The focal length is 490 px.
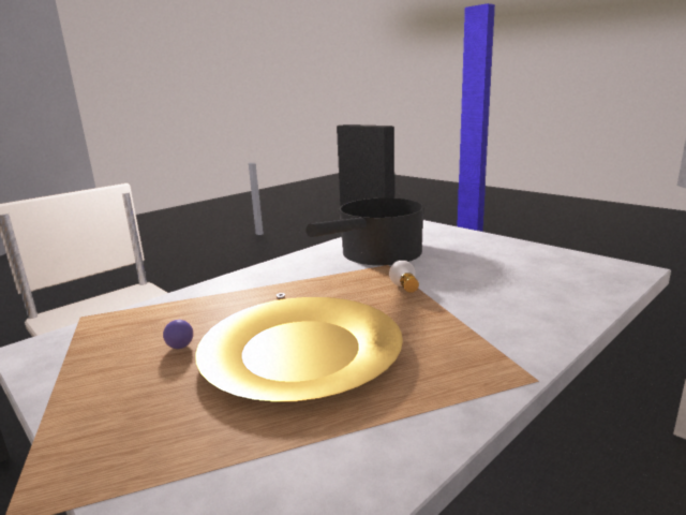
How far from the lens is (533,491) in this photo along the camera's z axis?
1434 mm

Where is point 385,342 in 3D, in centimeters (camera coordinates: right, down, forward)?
(5.5, 11.0, 63.0)

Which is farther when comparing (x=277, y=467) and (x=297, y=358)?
(x=297, y=358)

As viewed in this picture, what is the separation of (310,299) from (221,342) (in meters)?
0.163

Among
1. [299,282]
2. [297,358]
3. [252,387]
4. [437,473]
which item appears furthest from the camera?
[299,282]

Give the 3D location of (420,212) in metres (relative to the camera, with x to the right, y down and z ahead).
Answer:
(0.150, -0.086, 0.941)

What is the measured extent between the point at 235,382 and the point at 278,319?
0.562 ft

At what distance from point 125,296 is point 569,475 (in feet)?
5.268

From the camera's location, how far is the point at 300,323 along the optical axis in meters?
0.712

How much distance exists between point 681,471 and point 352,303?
1388 millimetres

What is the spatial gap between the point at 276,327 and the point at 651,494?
4.423ft

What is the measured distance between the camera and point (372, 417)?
0.510 metres

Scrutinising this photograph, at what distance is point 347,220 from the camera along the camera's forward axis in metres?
0.860

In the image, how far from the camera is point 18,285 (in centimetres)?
160.1

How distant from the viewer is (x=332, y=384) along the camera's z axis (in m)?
0.548

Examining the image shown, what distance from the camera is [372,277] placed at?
2.886 feet

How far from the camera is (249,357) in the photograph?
0.627 metres

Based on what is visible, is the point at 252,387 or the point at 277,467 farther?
the point at 252,387

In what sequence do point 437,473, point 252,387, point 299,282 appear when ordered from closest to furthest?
point 437,473 < point 252,387 < point 299,282

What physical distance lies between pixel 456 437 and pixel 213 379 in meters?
0.276

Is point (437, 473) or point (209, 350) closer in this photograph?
point (437, 473)

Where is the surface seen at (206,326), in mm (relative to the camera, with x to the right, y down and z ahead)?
(-204, 103, 725)

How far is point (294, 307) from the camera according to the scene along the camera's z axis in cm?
74.4
